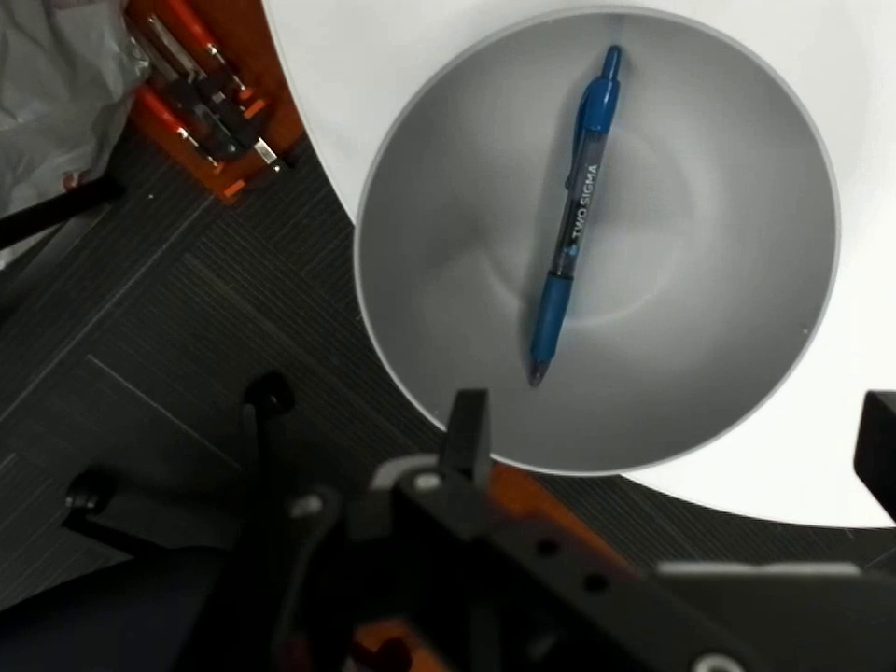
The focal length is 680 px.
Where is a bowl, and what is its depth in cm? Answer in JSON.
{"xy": [762, 205], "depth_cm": 26.9}
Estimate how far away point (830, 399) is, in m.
0.34
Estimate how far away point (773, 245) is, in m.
0.27
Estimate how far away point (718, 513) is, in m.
1.22
